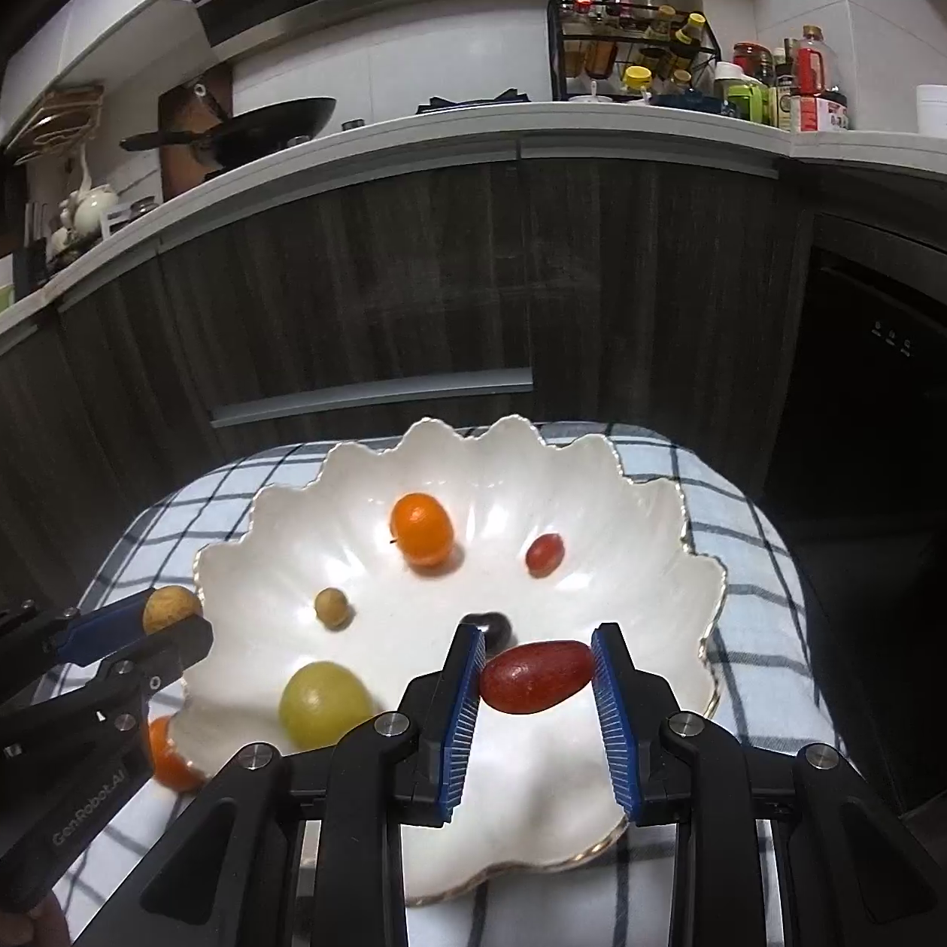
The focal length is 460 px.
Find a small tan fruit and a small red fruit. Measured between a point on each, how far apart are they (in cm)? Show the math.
Small tan fruit: at (331, 608), depth: about 25.3 cm
Small red fruit: at (545, 553), depth: about 28.1 cm
Offset across the image: about 13.1 cm
Depth offset = 28.1 - 25.3 = 2.8 cm
Distance = sqrt(offset across the image^2 + depth offset^2) = sqrt(13.1^2 + 2.8^2) = 13.4 cm
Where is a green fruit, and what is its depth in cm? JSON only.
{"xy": [326, 703], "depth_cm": 17.6}
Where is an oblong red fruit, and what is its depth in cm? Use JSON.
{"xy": [535, 675], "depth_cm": 10.4}
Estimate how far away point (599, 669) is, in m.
0.103
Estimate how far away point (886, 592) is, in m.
0.440
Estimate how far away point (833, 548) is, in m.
0.563
